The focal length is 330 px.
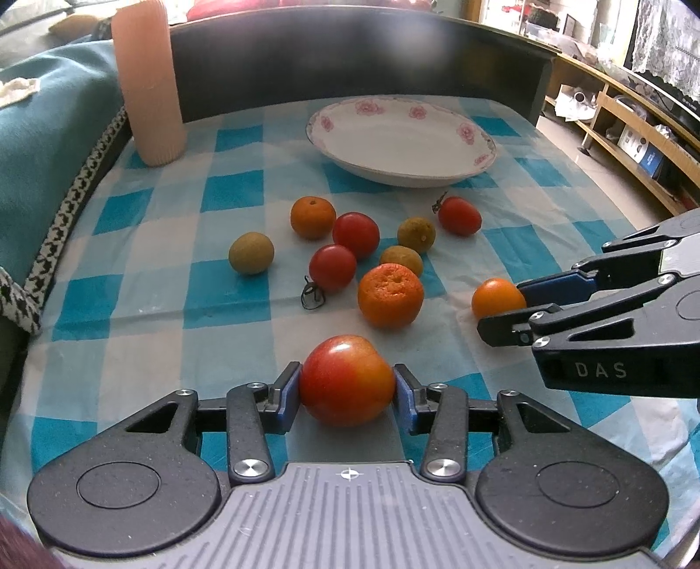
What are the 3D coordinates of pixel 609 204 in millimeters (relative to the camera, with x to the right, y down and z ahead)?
(300, -105, 278)

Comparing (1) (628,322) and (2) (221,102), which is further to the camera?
(2) (221,102)

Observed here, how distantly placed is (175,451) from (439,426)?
67mm

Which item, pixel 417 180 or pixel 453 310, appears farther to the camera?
pixel 417 180

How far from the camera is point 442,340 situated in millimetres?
179

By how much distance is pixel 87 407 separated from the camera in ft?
0.440

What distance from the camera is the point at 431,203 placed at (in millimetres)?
253

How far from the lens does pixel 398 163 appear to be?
0.276 meters

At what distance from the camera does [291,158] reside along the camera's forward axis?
288 mm

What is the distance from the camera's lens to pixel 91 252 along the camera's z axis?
20.4 centimetres

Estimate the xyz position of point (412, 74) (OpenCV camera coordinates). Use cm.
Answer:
(8.5, -29.8, 36.2)

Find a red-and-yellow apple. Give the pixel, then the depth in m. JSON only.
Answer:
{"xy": [345, 381], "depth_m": 0.119}

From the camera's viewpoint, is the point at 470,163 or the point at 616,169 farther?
the point at 616,169

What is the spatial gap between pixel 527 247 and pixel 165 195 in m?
0.309

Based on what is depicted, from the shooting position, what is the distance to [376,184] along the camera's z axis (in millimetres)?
266

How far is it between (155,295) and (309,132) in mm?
186

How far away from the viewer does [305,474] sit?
0.061 meters

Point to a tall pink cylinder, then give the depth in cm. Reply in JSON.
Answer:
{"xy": [149, 82], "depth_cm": 21.2}

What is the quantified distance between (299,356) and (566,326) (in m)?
0.129
